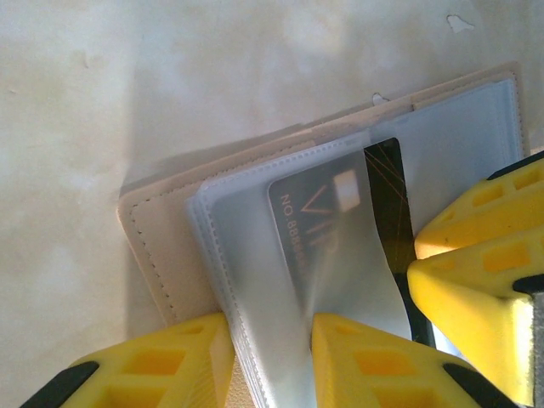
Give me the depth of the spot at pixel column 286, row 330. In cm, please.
9.7
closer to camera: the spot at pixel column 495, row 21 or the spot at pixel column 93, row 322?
spot at pixel column 93, row 322
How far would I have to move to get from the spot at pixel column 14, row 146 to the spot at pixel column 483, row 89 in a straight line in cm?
15.2
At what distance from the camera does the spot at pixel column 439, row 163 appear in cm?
12.0
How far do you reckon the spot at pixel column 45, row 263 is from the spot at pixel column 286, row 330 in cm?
6.4
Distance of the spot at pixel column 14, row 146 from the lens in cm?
6.7
